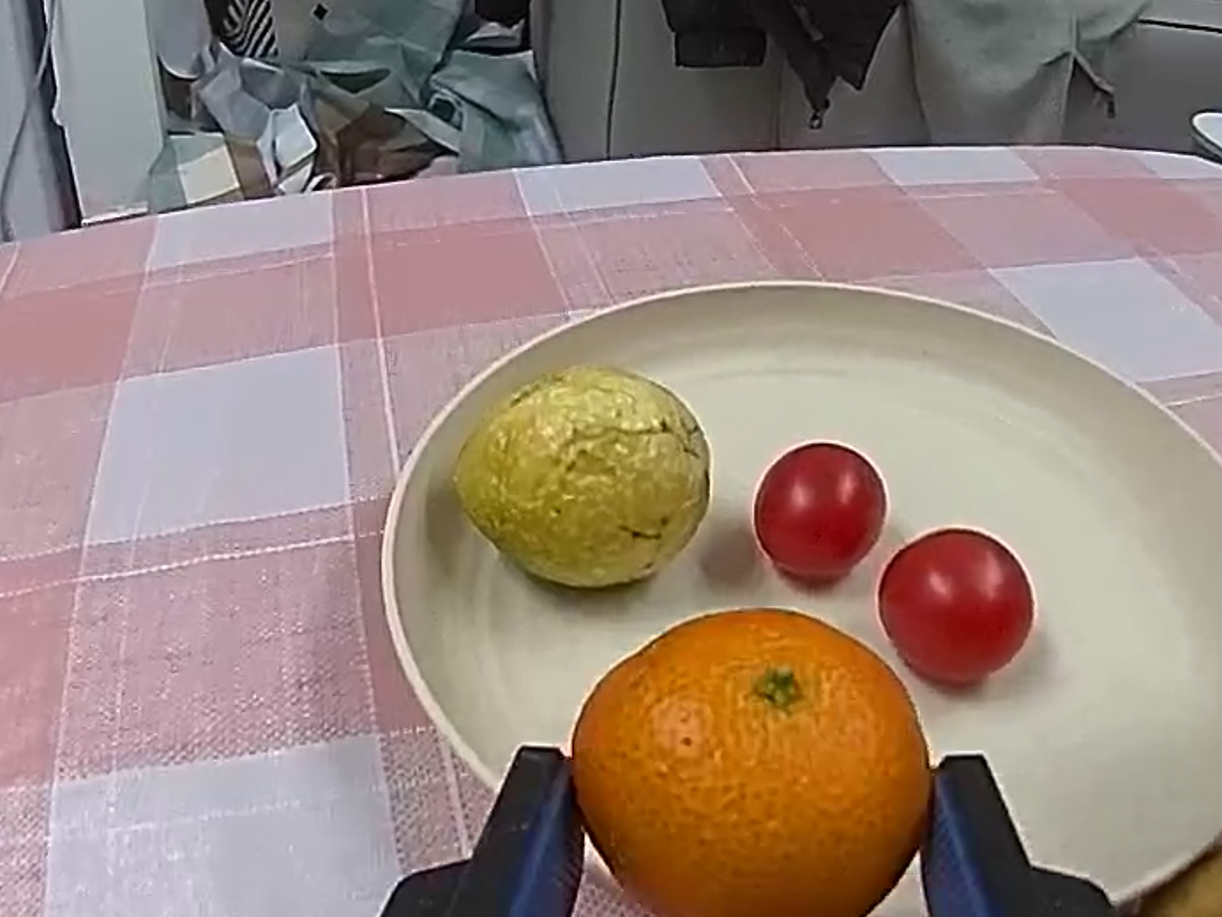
<question>Which item is narrower across in real life, the orange at column 754, row 774 or the yellow-green fruit at column 587, row 470?</question>
<answer>The orange</answer>
<question>So to get the cream plate at column 1136, row 727 to the orange at column 754, row 774, are we moving it closer to the camera or farther from the camera?</question>
<answer>Closer</answer>
<question>On the screen, to get to the yellow-green fruit at column 587, row 470, which vertical direction does the orange at column 754, row 774 need to take?</question>
<answer>Up</answer>
<question>The orange at column 754, row 774 stays put; if you carried the cream plate at column 1136, row 727 there, would you move it right or left across the image?</question>
<answer>Left</answer>
